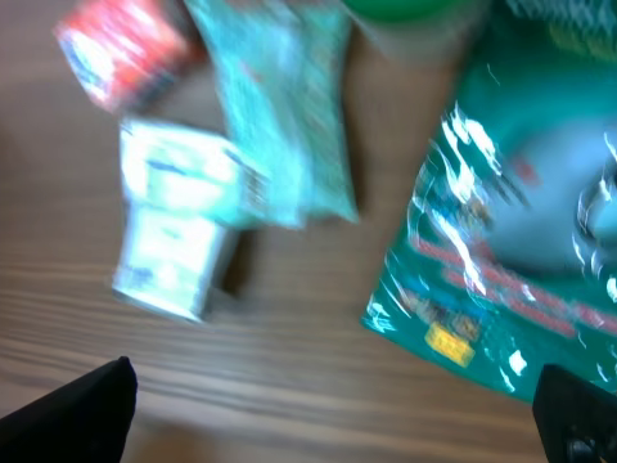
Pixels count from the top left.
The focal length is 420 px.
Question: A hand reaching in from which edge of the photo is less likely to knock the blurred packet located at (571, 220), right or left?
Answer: left

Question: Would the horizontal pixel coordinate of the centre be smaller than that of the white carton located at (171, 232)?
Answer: no

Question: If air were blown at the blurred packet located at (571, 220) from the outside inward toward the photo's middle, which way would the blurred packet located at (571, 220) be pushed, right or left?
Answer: left

